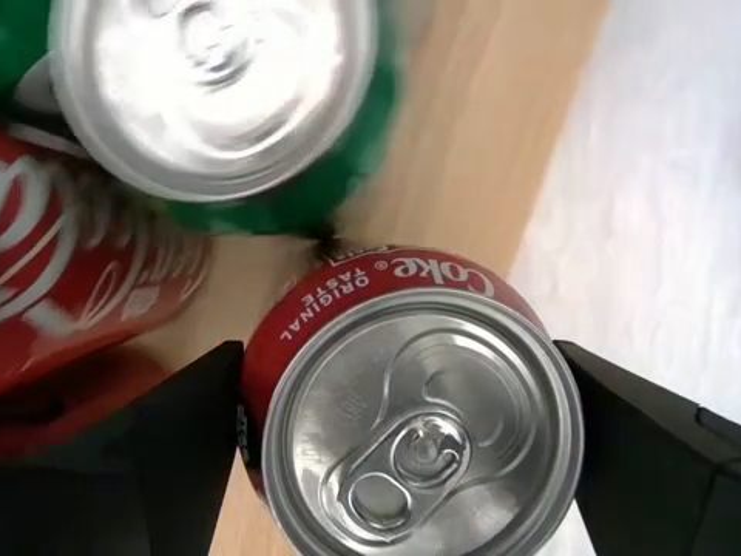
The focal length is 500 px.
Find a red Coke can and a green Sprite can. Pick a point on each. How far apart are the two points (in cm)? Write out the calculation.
Red Coke can: at (414, 417), depth: about 8.2 cm
Green Sprite can: at (219, 93), depth: about 8.2 cm
Offset in the image plane: about 6.2 cm
Depth offset = 8.2 - 8.2 = 0.0 cm
Straight-line distance = sqrt(offset in the image plane^2 + depth offset^2) = sqrt(6.2^2 + 0.0^2) = 6.2 cm
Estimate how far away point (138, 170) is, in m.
0.09
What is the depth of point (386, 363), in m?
0.08
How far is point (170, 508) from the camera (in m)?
0.07
